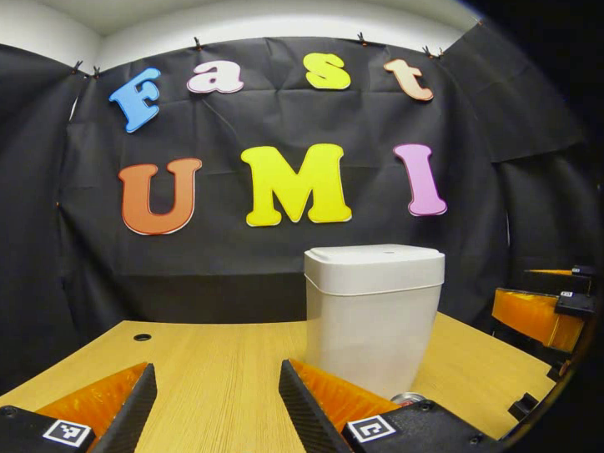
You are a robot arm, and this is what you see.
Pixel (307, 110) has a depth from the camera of 89.9 cm.
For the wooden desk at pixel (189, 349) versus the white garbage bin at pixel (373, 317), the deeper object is the wooden desk.
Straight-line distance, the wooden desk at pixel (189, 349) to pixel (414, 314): 50.1 cm.
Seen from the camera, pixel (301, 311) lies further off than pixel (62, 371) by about 48.8 cm.
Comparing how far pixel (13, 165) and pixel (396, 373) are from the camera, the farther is pixel (13, 165).
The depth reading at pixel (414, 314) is 32.2 cm.
